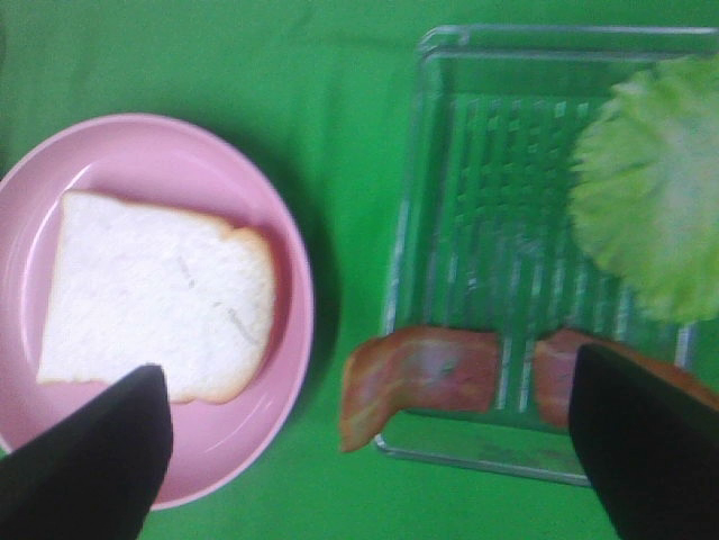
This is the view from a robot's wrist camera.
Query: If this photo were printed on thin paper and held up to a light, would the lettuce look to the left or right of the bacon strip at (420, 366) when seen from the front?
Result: right
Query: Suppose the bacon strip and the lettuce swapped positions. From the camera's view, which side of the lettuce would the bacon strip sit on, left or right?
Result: right
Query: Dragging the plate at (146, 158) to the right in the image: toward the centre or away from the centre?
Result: toward the centre
